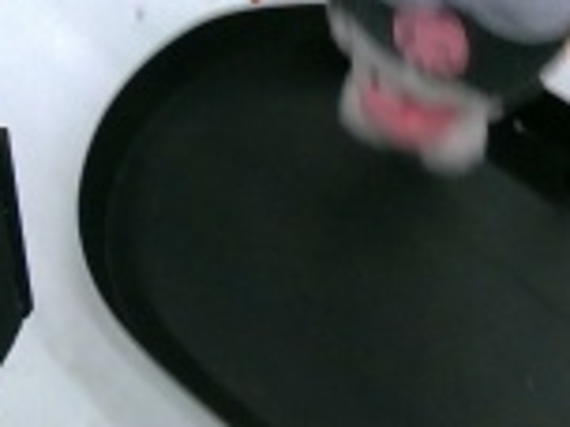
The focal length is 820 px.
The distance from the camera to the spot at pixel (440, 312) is 0.28m.
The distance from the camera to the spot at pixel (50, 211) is 0.31m.
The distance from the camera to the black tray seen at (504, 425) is 0.26m.
